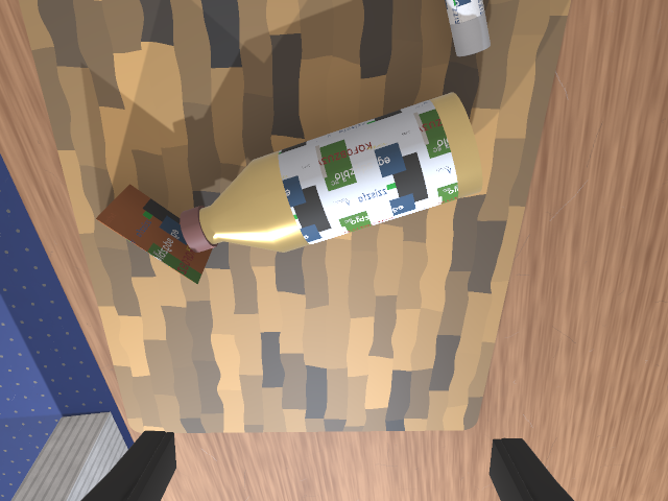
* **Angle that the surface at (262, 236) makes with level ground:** 30°
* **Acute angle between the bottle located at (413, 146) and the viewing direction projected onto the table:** 74°
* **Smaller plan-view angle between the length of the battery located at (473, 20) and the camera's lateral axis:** 71°
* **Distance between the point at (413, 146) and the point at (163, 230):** 181 millimetres
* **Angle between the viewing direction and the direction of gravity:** 28°
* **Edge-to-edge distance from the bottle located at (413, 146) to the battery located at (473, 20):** 22 millimetres
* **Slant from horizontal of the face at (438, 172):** 1°
